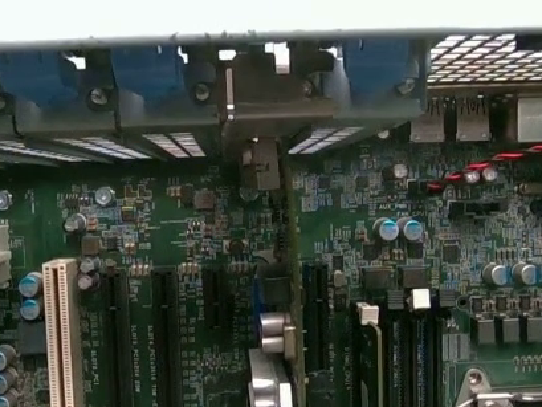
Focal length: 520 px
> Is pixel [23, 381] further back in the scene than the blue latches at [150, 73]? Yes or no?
yes
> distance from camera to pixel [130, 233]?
~21.1 centimeters
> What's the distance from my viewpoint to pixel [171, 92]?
~10.0 centimeters
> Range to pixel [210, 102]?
~10.5 centimeters
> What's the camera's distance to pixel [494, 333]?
~21.9 centimeters
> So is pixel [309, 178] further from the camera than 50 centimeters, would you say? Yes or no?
no
